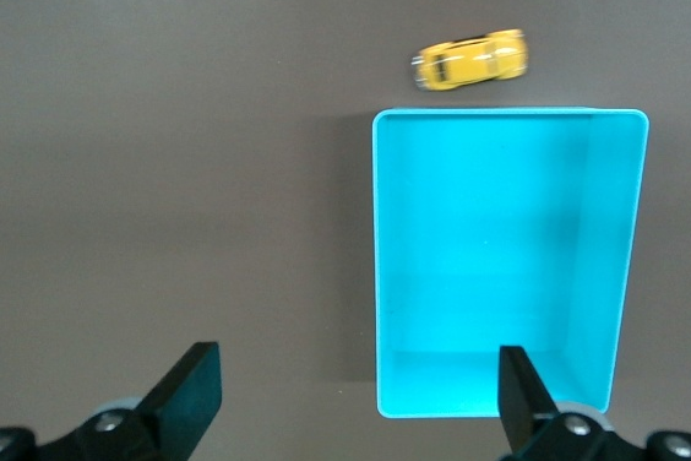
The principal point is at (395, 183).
Please report the offset of the yellow beetle car from the fingertips as a signed x, y, z triple in millimeters along the camera axes x right, y down, z forward.
(112, -190, 319)

